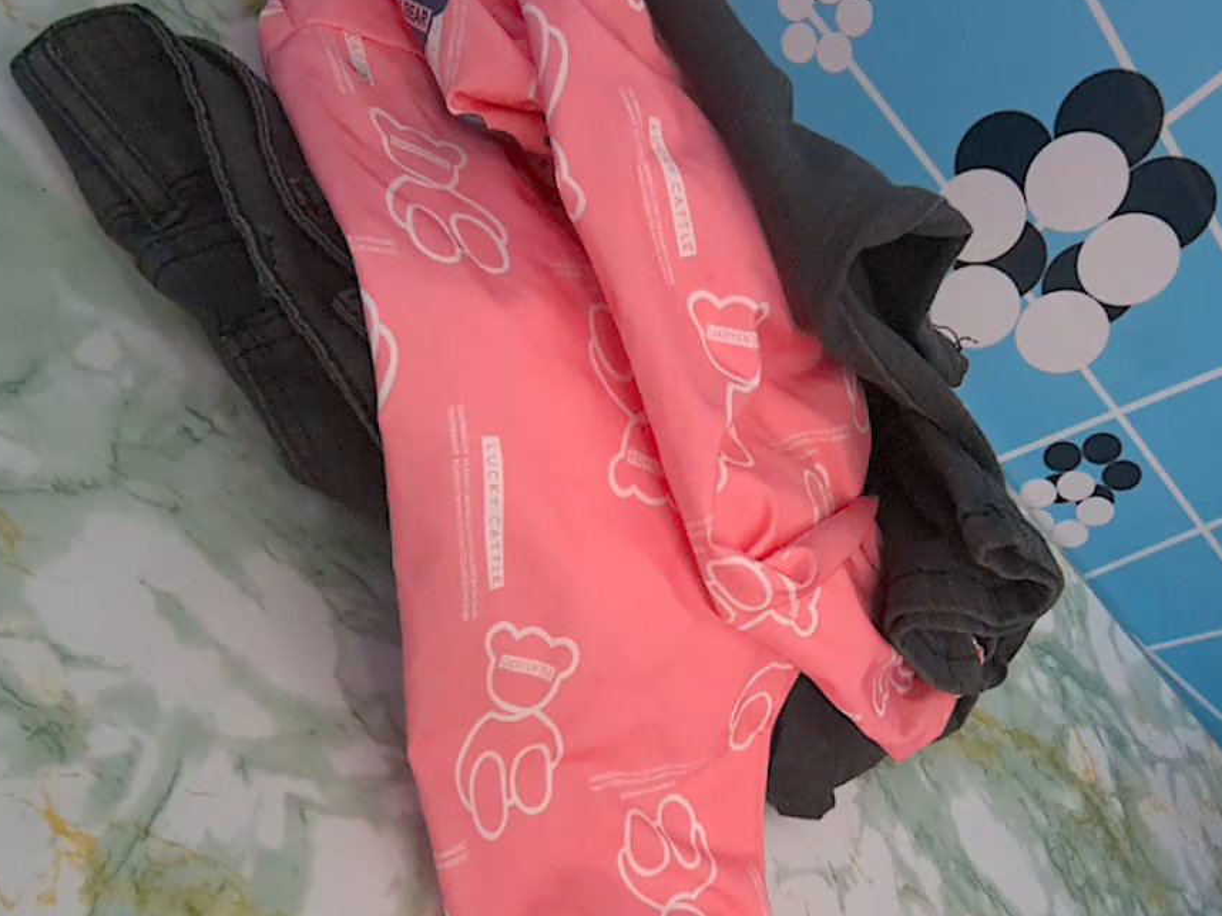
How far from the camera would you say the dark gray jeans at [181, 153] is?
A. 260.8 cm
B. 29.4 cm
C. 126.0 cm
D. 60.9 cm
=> B. 29.4 cm
